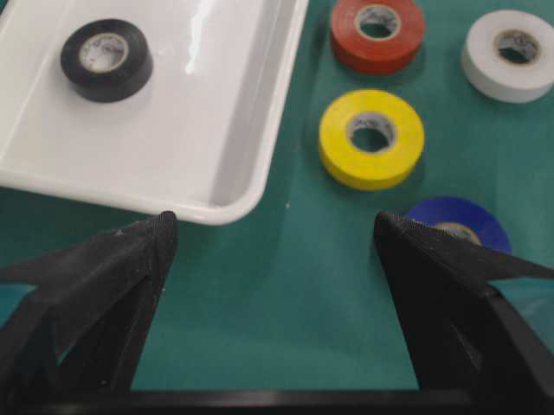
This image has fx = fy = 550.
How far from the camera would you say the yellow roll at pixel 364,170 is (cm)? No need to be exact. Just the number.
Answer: 38
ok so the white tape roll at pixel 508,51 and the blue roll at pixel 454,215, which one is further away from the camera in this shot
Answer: white tape roll
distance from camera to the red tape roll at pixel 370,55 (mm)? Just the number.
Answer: 420
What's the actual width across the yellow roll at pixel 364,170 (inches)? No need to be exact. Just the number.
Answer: 3
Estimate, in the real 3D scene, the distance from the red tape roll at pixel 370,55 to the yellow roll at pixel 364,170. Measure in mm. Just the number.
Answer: 99
